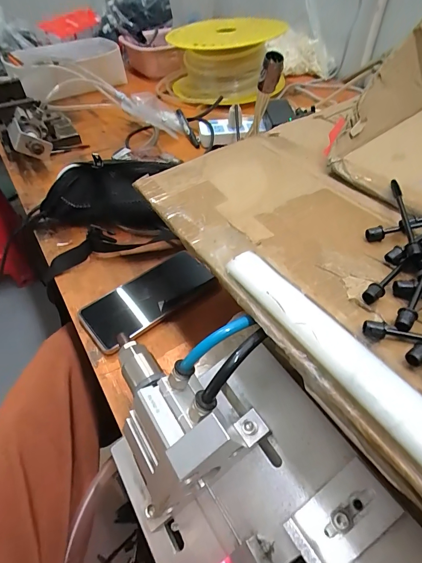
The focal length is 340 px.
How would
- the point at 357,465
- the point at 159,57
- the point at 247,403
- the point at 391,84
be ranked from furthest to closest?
1. the point at 159,57
2. the point at 391,84
3. the point at 247,403
4. the point at 357,465

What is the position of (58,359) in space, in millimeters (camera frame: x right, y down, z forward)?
(-206, 105, 453)

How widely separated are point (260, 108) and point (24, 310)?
4.940 feet

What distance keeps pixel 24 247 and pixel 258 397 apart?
4.464 ft

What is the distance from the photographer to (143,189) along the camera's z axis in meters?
0.356

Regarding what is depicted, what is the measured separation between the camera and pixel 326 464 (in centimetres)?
23.5

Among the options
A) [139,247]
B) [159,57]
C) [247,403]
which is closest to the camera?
[247,403]

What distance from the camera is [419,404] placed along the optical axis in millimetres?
166

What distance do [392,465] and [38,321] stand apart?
167.9 cm

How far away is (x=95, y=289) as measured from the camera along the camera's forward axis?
432mm

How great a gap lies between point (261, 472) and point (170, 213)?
23.4cm

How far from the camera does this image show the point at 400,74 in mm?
355

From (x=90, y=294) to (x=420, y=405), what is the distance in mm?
366

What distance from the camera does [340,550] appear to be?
206 millimetres

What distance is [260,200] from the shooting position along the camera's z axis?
0.317 metres

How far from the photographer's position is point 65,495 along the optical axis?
38.7cm

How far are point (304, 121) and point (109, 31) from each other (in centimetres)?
107.0

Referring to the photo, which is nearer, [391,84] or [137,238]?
[391,84]

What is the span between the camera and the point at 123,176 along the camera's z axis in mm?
494

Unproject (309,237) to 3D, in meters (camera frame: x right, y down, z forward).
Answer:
(0.082, -0.036, 0.278)

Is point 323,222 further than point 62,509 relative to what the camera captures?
No

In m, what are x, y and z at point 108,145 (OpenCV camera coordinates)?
(-0.251, -0.333, 0.822)
